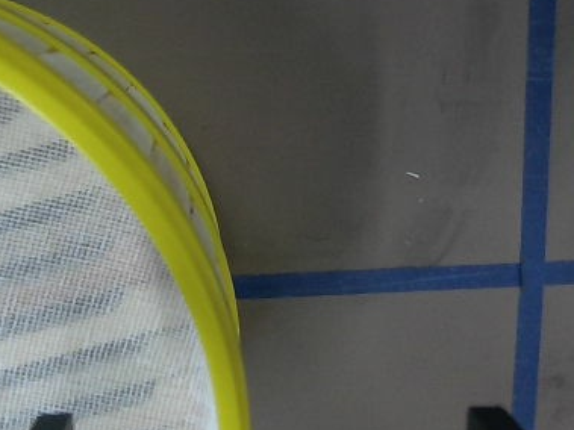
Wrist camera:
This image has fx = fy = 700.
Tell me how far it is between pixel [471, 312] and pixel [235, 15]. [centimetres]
It's about 14.2 cm.

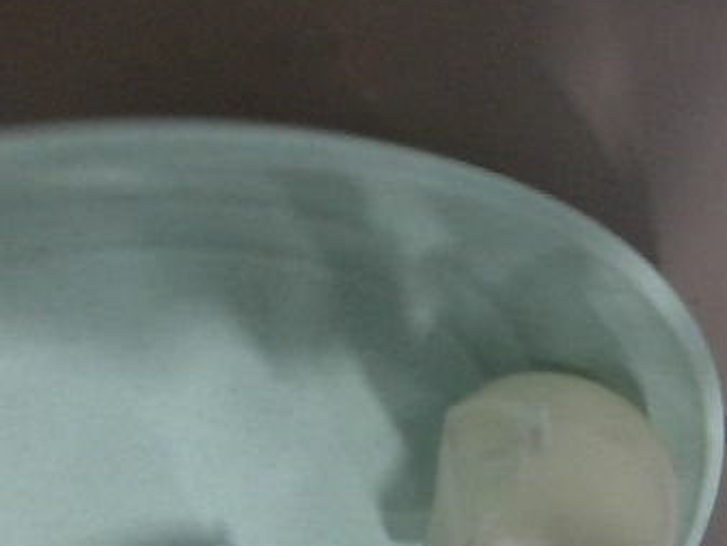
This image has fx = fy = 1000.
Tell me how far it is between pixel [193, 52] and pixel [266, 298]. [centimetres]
It's about 3.5 cm.

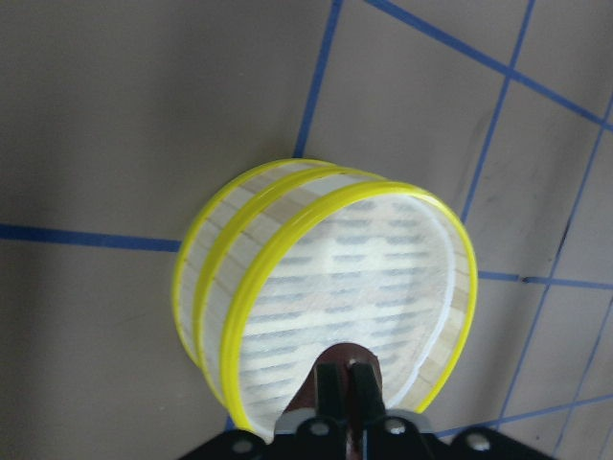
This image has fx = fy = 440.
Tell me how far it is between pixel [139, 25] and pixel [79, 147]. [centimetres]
It's about 9.2 cm.

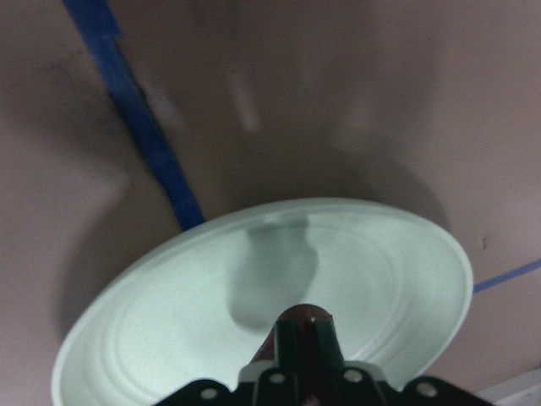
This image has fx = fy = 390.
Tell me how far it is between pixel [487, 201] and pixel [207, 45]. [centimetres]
It's about 15.6 cm.

